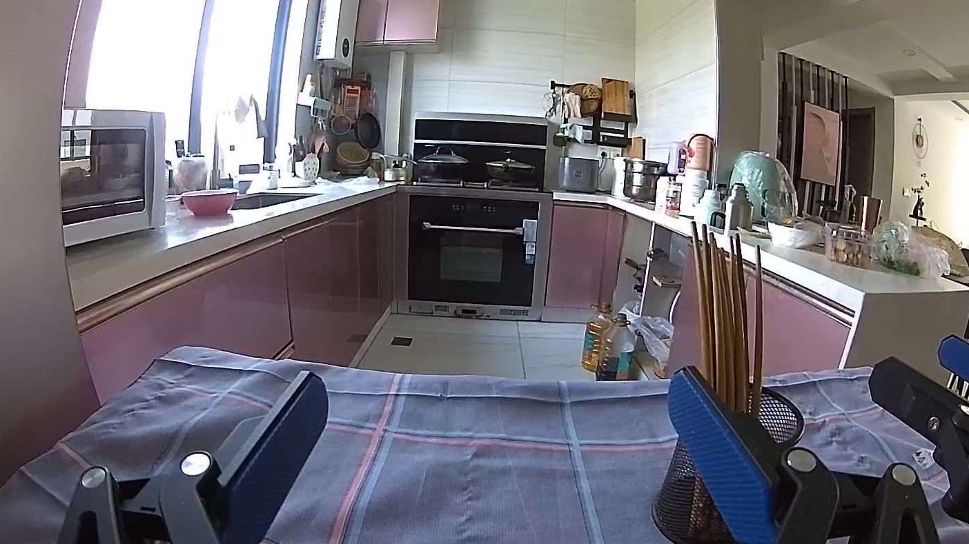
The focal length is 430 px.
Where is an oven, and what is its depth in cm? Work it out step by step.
Position in the image: (472, 247)
Opposite edges: (402, 247), (546, 257)
Apparent size = sqrt((546 - 402)**2 + (257 - 247)**2) = 144 px
True size ~ 84.8 cm
Depth = focal length * true size / apparent size = 430 * 84.8 / 144 = 253.2 cm
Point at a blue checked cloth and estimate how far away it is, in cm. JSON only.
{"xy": [464, 540], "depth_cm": 23.1}
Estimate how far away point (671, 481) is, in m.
0.243
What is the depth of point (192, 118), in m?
1.354
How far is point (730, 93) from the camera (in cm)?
165.3
